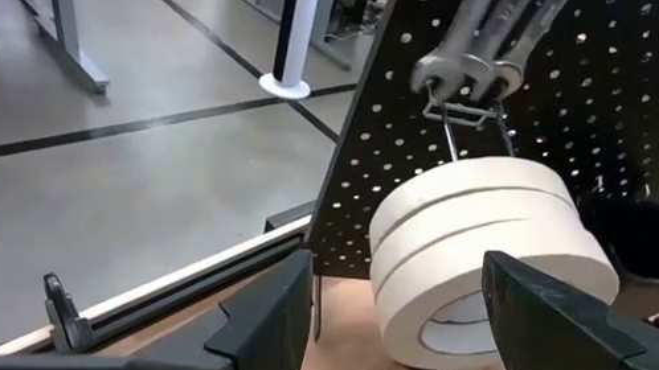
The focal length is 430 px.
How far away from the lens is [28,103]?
193.8cm

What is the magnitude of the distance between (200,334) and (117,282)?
146.1cm

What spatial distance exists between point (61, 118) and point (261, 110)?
891mm

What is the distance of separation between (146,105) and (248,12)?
5.419 ft

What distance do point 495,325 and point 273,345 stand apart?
53mm

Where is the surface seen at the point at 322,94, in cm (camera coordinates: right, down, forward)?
(-3.8, -55.4, 266.3)

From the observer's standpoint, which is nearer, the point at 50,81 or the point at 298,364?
the point at 298,364

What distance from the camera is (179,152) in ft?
6.28

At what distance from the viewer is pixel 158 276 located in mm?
1399

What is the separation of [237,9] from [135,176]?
214.0 centimetres

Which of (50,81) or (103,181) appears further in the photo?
(50,81)

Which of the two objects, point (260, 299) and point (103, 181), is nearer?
point (260, 299)

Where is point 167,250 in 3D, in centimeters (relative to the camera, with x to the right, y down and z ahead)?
(-54.3, 22.3, 148.9)

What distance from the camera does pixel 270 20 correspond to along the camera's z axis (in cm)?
341.7

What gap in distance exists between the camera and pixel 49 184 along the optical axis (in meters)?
1.60

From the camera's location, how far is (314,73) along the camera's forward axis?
2.87 metres

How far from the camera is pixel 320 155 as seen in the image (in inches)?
84.38

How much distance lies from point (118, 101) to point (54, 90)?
26.3cm

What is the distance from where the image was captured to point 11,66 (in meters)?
2.13

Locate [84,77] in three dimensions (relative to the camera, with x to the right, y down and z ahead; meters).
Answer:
(-1.175, -0.517, 2.171)

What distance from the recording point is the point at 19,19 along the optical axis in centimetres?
249.7

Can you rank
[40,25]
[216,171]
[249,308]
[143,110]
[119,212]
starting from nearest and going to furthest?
[249,308]
[119,212]
[216,171]
[143,110]
[40,25]

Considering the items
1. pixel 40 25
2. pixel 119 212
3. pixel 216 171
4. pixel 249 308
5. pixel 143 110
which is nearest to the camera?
pixel 249 308
